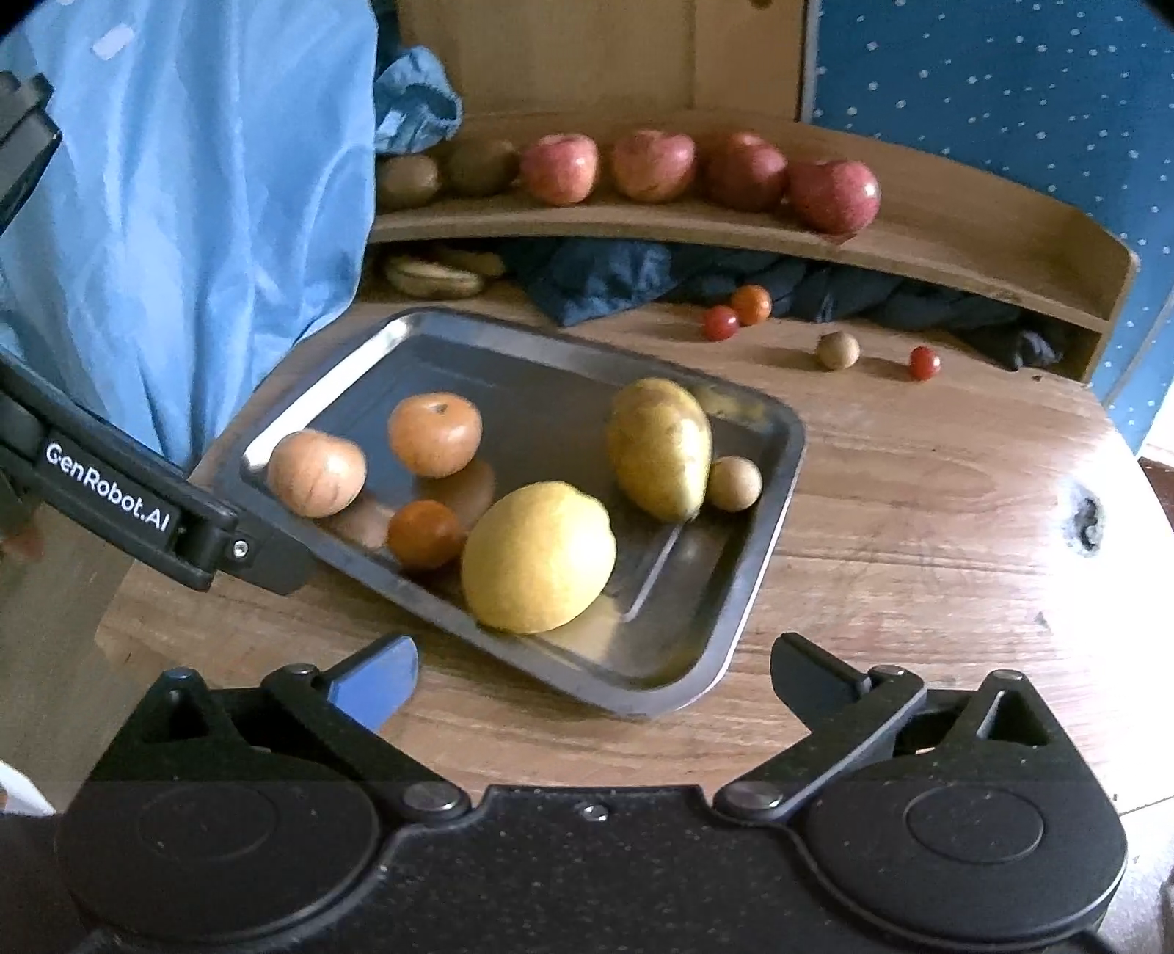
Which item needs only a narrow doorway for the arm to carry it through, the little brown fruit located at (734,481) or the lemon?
the little brown fruit

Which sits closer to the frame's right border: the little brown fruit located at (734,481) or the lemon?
the little brown fruit

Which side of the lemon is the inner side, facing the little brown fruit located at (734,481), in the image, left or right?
right

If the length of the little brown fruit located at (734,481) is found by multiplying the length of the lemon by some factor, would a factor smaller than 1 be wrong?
no

